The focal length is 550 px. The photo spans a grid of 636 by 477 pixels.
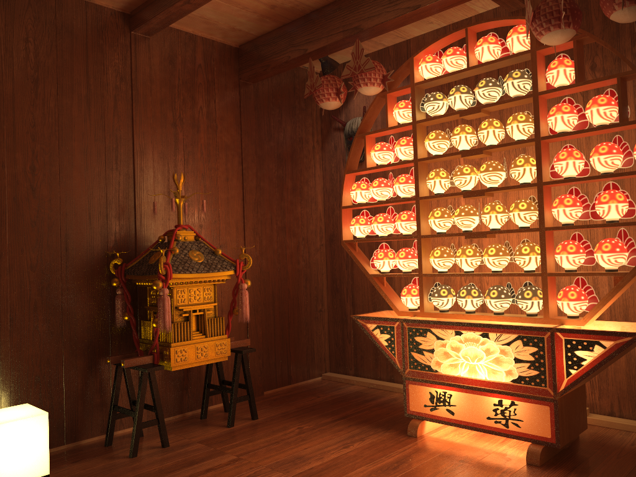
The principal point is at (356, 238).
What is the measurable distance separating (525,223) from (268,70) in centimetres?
209

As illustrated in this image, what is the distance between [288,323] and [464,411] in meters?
1.78

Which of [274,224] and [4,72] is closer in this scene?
[4,72]

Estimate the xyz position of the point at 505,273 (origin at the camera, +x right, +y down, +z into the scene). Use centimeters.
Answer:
(76, 18, 279)

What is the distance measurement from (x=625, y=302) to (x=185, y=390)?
8.86 ft

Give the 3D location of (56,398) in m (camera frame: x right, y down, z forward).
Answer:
(-1.62, 0.86, 2.96)

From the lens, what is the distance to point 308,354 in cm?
435

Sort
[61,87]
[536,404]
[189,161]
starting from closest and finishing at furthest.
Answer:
[536,404] → [61,87] → [189,161]

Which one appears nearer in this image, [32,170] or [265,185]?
[32,170]

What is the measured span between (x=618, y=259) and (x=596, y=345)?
1.30ft

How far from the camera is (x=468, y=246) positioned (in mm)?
2969

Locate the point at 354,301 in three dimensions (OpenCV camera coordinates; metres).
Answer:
(-0.02, 0.50, 4.33)

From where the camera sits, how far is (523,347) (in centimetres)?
260

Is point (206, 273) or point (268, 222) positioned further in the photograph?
point (268, 222)

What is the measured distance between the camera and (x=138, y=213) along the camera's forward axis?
3.35 meters

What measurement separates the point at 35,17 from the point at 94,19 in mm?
321

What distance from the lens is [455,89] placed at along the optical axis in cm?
298

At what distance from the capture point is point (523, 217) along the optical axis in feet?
8.95

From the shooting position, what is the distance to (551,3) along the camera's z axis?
2346mm

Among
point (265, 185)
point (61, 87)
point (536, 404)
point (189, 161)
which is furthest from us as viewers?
point (265, 185)

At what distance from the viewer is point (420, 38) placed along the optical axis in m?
3.91

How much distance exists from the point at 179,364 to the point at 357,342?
1.66m

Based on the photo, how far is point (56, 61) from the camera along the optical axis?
3050 millimetres
